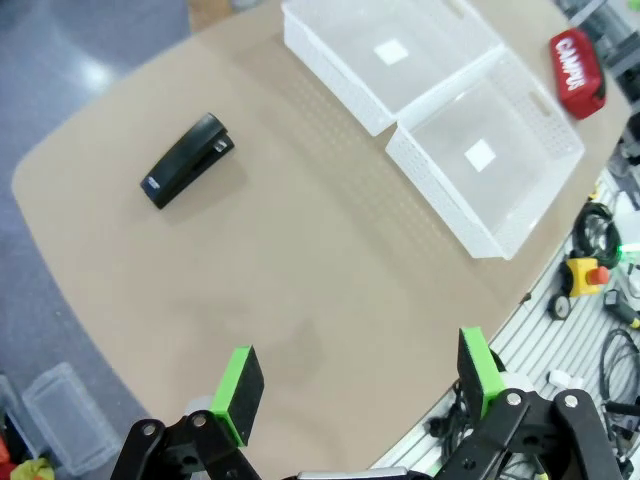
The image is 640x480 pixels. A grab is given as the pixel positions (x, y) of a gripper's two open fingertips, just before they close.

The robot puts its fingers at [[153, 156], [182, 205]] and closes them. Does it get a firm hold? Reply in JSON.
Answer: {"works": true}

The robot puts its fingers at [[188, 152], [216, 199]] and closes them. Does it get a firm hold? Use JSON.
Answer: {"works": false, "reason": "finger_hits_object"}

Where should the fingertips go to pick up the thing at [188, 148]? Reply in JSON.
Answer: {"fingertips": [[165, 141], [206, 182]]}

